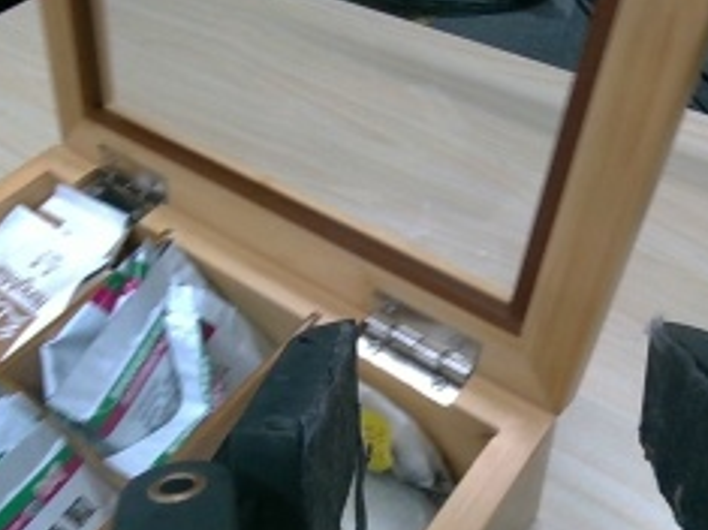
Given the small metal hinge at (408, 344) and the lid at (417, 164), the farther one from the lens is the lid.
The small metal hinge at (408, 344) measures 19 mm across.
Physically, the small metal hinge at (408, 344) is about 36 mm in length.
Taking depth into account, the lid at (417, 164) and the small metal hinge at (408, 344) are 189 mm apart.
